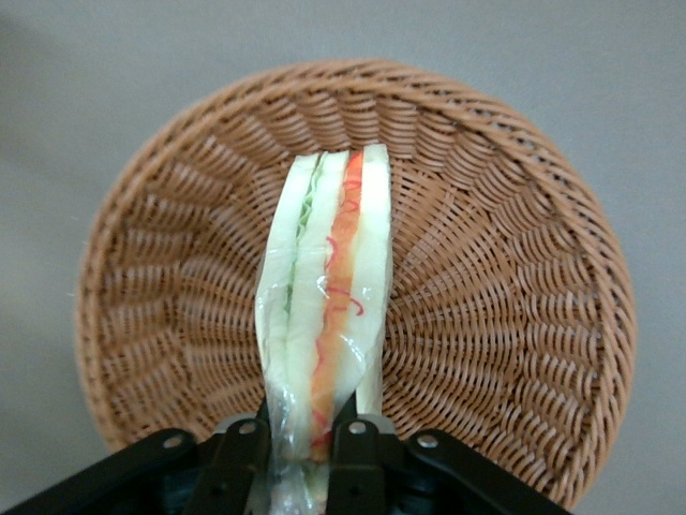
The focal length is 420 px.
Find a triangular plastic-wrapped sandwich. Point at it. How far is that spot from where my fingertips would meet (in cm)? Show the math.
Where the fingertips would meet: pixel (315, 396), depth ~ 16.3 cm
Triangular plastic-wrapped sandwich: pixel (325, 279), depth ~ 15.2 cm
Forward = object depth - fingertip depth = 15.2 - 16.3 = -1.1 cm
Right of the fingertips ~ 0.5 cm
Down from the fingertips ~ -4.6 cm
Distance = sqrt(forward**2 + right**2 + down**2) = sqrt((-1.1)**2 + 0.5**2 + (-4.6)**2) = 4.8 cm
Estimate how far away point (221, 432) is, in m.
0.12
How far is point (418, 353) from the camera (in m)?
0.26
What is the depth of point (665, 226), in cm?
24.6
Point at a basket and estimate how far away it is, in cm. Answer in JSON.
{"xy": [508, 349], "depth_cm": 24.7}
